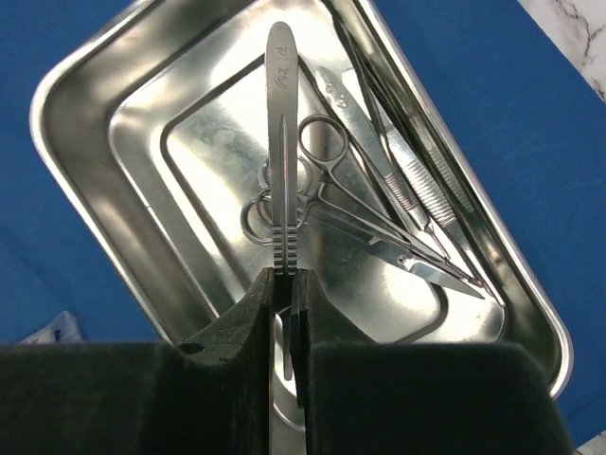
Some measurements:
the ringed forceps @ column 327, row 194 depth (cm): 19.9
scalpel handle in view: Y
pixel column 434, row 335 depth (from camera) (cm): 20.3
pixel column 135, row 167 depth (cm): 21.1
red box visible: N
